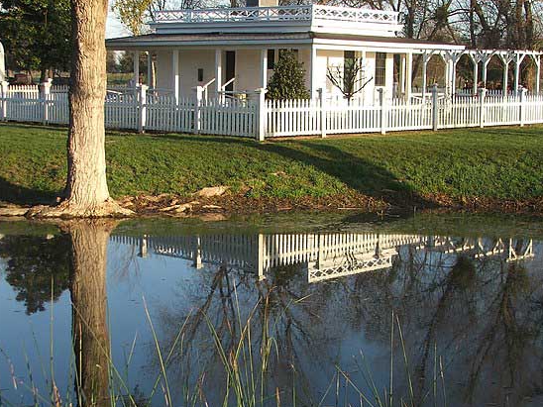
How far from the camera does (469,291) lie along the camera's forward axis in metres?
10.9

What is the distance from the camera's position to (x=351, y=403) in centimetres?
708

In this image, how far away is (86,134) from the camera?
16.0m

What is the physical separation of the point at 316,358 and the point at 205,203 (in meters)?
9.46

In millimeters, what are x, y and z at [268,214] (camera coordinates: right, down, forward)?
(-62, 197, 16688)

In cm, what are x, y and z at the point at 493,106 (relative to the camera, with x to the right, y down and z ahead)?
(703, -307, 2915)

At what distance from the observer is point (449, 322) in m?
9.53

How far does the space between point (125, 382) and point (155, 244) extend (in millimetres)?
6375

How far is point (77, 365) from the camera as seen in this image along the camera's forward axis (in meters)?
7.87

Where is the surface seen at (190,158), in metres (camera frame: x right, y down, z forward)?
(-1.72, -0.95, 19.71)

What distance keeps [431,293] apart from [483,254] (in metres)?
2.69

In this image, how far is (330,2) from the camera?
5036 cm

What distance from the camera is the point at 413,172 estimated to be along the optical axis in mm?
18983

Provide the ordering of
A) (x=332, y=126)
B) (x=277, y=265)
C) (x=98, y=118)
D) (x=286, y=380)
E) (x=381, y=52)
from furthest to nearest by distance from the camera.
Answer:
1. (x=381, y=52)
2. (x=332, y=126)
3. (x=98, y=118)
4. (x=277, y=265)
5. (x=286, y=380)

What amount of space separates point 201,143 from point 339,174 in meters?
4.12

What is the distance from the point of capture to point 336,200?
17.7m

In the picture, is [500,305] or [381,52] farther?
[381,52]

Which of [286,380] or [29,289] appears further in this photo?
[29,289]

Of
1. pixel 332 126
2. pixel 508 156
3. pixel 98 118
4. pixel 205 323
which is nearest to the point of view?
pixel 205 323

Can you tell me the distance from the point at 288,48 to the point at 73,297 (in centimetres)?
1970

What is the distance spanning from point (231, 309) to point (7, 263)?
3819 millimetres

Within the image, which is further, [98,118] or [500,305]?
[98,118]

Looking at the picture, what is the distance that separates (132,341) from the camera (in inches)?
343
